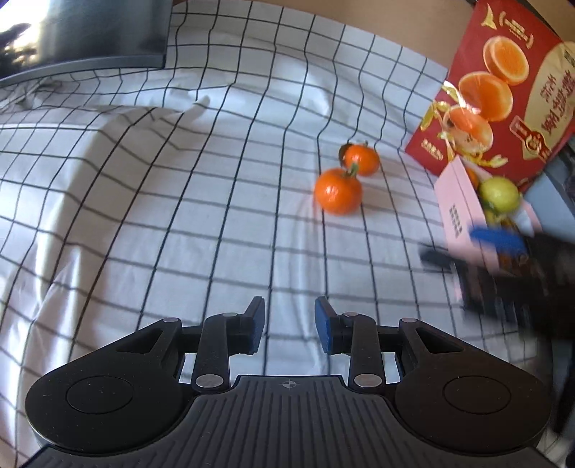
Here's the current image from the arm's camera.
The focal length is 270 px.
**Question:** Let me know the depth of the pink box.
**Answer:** 27.5 cm.

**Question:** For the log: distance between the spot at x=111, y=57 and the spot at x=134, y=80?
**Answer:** approx 10.3 cm

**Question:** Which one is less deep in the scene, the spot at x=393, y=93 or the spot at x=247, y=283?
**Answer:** The spot at x=247, y=283 is nearer.

